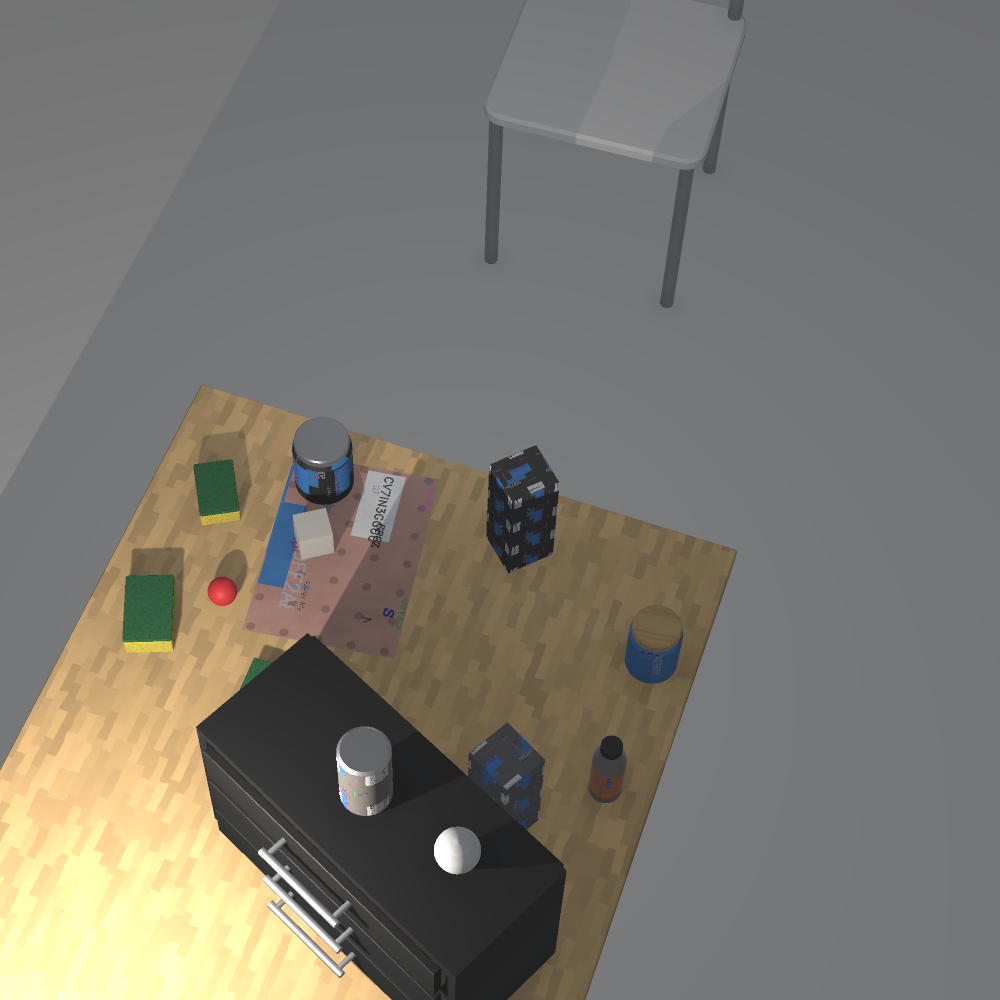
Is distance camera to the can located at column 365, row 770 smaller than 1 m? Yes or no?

No.

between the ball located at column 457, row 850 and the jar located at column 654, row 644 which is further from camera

jar

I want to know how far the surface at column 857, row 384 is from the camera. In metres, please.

4.37

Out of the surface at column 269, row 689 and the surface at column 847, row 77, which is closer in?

surface at column 269, row 689

